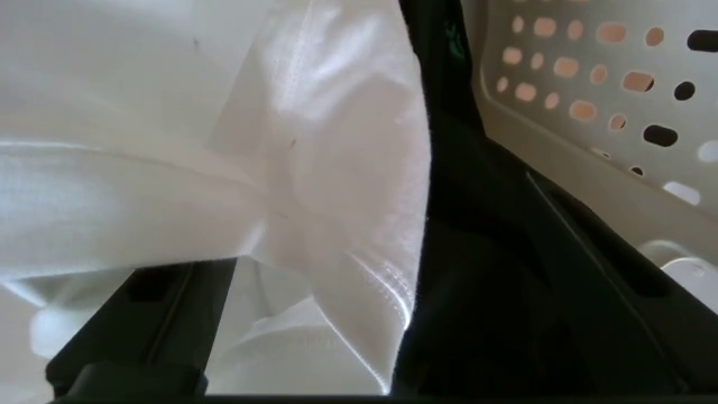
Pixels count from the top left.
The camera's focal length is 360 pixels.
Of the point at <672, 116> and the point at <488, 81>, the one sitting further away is the point at <488, 81>.
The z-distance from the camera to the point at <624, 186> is 12 in.
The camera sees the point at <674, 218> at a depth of 11 in.
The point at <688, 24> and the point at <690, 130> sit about 3 in from each other.
